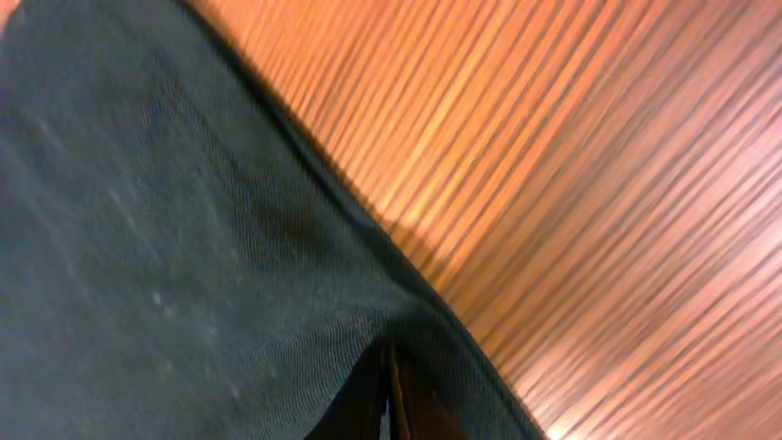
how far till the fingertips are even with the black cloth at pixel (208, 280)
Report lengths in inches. 0.7 inches
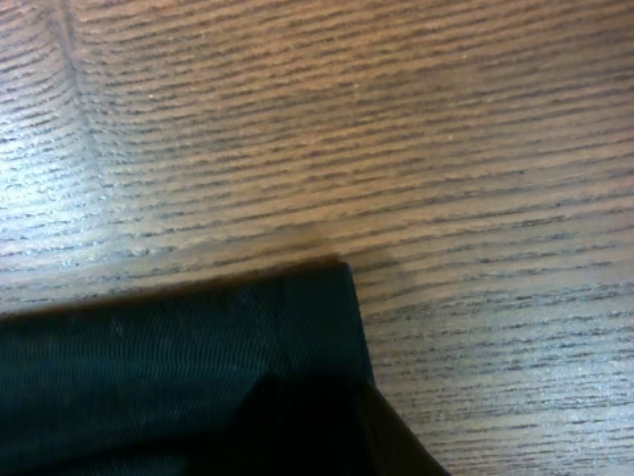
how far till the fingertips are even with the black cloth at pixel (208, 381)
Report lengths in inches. 0.3 inches
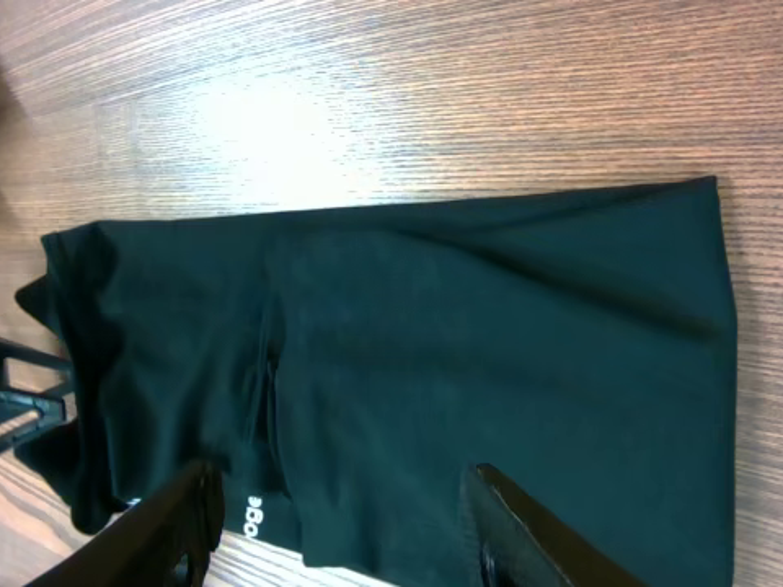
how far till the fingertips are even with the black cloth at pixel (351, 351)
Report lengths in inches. 6.4 inches
